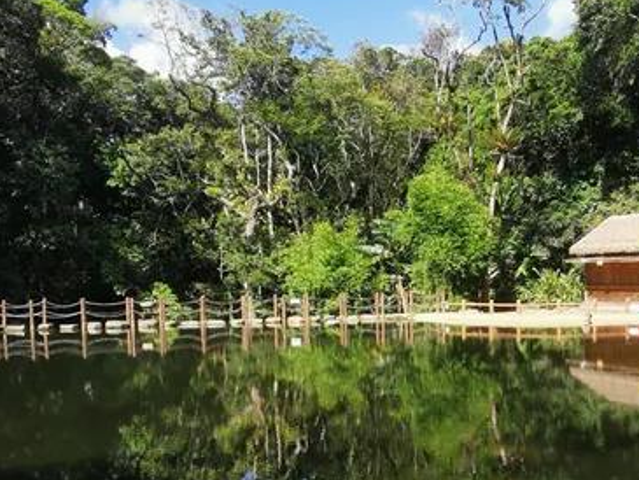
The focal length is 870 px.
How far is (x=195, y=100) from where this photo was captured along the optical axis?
117ft

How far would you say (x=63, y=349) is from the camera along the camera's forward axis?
22.4 metres

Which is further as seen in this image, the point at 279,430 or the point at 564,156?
the point at 564,156

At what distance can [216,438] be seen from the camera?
34.3 feet

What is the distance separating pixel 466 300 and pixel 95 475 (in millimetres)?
23725

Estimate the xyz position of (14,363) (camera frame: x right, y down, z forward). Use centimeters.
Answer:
(-647, 270, 1939)

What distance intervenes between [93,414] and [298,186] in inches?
978

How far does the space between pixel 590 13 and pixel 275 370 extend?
2244cm

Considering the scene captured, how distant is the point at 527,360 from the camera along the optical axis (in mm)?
16653

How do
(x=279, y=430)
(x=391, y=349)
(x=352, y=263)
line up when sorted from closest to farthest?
(x=279, y=430) → (x=391, y=349) → (x=352, y=263)

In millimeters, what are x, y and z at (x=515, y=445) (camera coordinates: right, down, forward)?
(2158, 2261, 9216)

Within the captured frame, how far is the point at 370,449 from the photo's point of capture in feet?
31.1

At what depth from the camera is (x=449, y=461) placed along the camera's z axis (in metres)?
8.73

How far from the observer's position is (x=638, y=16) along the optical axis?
31070 mm

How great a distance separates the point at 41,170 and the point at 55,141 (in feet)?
6.26

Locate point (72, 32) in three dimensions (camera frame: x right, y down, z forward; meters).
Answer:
(-10.00, -8.45, 37.93)

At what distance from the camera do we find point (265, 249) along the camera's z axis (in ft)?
112

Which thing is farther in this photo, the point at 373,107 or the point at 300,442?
the point at 373,107

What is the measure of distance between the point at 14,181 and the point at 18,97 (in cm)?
310

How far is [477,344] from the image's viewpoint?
66.4 ft

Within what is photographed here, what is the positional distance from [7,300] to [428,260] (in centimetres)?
1436

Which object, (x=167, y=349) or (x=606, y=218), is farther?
(x=606, y=218)

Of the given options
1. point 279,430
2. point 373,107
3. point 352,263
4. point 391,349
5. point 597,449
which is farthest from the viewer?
point 373,107
